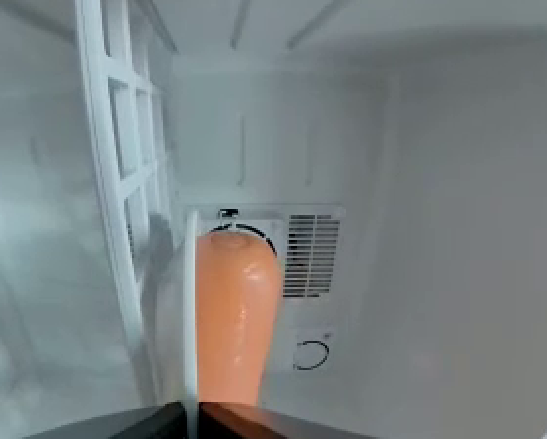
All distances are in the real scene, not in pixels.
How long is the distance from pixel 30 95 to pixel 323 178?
26.4 centimetres

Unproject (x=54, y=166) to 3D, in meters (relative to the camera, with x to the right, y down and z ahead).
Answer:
(-0.188, -0.053, 0.215)

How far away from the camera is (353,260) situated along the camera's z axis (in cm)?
29.9

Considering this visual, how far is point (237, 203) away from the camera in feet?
0.85

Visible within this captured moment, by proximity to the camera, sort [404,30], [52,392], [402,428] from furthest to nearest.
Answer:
[52,392], [402,428], [404,30]

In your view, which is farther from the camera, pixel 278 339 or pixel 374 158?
pixel 278 339

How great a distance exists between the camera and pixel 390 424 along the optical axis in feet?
0.76

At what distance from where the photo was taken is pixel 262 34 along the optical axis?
6.83 inches

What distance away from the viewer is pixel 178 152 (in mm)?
235

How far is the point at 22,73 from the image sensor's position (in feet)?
0.59

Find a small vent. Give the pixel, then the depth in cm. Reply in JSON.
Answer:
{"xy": [309, 252], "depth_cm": 28.8}

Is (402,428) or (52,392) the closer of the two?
(402,428)

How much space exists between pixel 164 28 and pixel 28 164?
17.8cm

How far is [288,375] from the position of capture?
0.33 metres

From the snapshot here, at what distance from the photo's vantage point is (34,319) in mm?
248

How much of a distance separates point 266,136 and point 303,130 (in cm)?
3.2

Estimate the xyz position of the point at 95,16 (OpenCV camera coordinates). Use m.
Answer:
(-0.040, -0.052, 0.059)

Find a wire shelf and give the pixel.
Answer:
(119,209)

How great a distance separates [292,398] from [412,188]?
0.833ft
